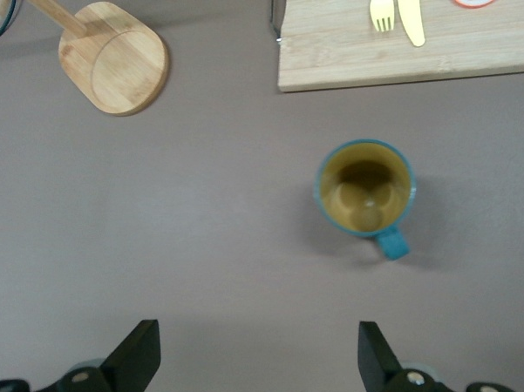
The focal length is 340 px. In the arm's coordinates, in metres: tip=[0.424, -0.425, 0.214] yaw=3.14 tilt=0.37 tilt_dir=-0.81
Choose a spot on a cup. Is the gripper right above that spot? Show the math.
Cup: at (365, 188)
Where the gripper would land: (324, 301)
Gap right in the picture ~ 0.052 m
Gap up in the picture ~ 0.122 m
Picture right, in the arm's axes = (cos(yaw), sin(yaw)) = (cos(3.14), sin(3.14)) = (-1.000, 0.002)
Picture up, in the arm's axes = (-sin(yaw), cos(yaw)) = (-0.002, -1.000)
Move = gap right * picture right + gap up * picture up = 0.052 * (-1.000, 0.002) + 0.122 * (-0.002, -1.000) = (-0.052, -0.122) m
Goal = tip + move = (0.424, -0.425) + (-0.052, -0.122) = (0.372, -0.547) m
Length of the move = sqrt((-0.052)**2 + (-0.122)**2) = 0.133 m
Lined up (within 0.02 m)? 0.133 >= 0.02, so no
